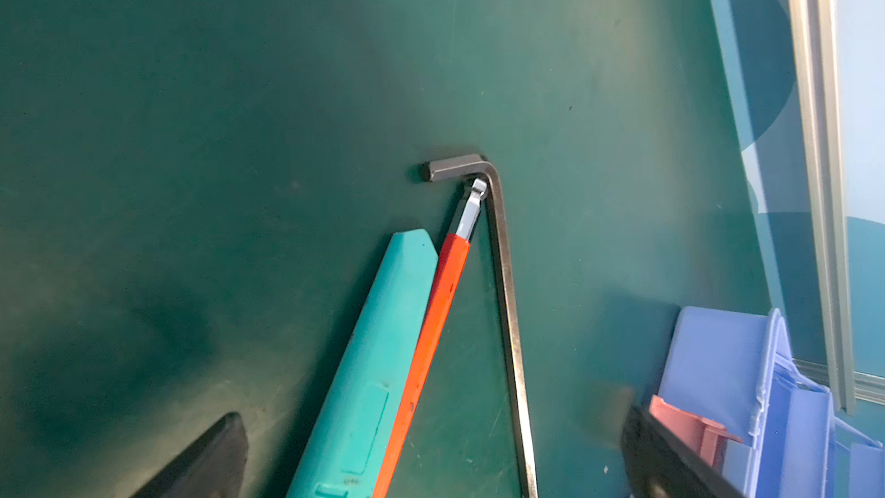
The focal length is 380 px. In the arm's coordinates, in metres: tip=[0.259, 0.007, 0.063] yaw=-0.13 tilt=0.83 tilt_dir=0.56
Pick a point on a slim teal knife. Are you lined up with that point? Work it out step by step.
Slim teal knife: pixel (369, 364)
Going straight down, the gripper lands at: (345, 361)
Gap right in the picture ≈ 0.006 m
Gap up in the picture ≈ -0.001 m
Picture right, in the arm's axes = (cos(yaw), sin(yaw)) = (cos(-0.13), sin(-0.13)) = (0.992, -0.130)
Picture up, in the arm's axes = (-sin(yaw), cos(yaw)) = (0.130, 0.992)
Move = gap right × picture right + gap up × picture up = 0.006 × (0.992, -0.130) + (-0.001) × (0.130, 0.992) = (0.006, -0.002) m
Goal = tip + move = (0.259, 0.007) + (0.006, -0.002) = (0.265, 0.005) m
Distance to move = √(0.006² + (-0.002)²) = 0.006 m
Lined up (within 0.02 m)? 0.006 < 0.02, so yes
